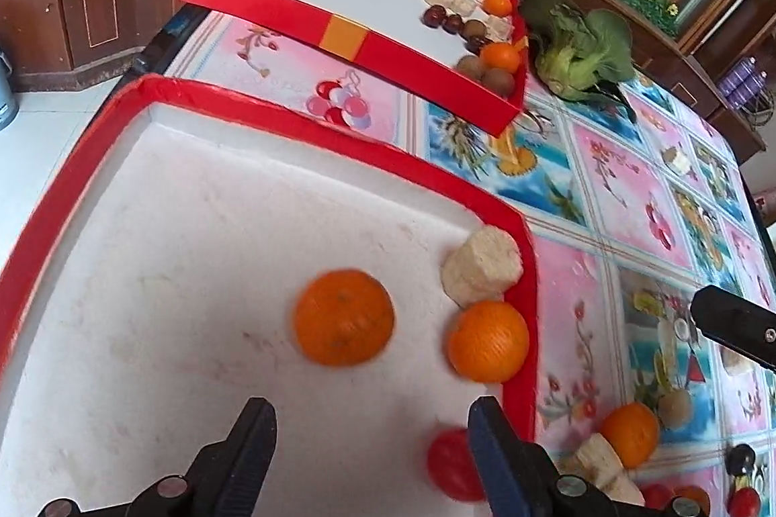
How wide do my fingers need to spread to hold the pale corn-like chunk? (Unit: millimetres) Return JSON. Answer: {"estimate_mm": 40}
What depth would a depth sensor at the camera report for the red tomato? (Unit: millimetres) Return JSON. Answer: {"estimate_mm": 141}
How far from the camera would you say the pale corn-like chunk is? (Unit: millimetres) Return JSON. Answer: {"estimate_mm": 168}
